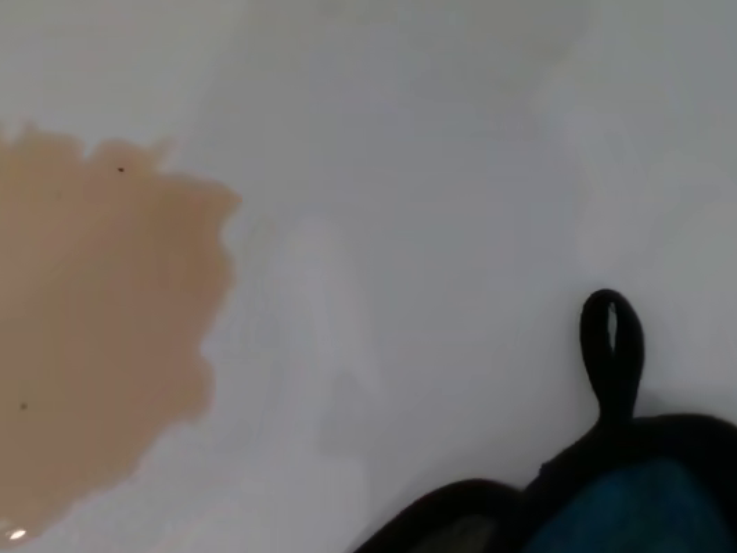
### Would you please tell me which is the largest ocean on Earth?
The Pacific Ocean is the largest ocean on Earth.

### What's the length of the vector from point 716,197 to point 290,237? Answer in cm.
~12.1cm

### Judging from the image, how far is point 651,365 from point 68,322? Answer in cm.
~15.9cm

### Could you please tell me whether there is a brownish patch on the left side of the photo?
Yes, there is a brownish patch on the left side.

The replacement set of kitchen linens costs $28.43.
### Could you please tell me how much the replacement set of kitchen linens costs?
The replacement set of kitchen linens costs $28.43.

### In three-dimensional space, how far apart are the stain seen at 81,323 and point 611,13? Answer in cm.
~17.7cm

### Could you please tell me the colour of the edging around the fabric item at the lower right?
Black

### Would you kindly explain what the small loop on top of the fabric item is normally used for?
It is normally used for hanging the item on a hook.

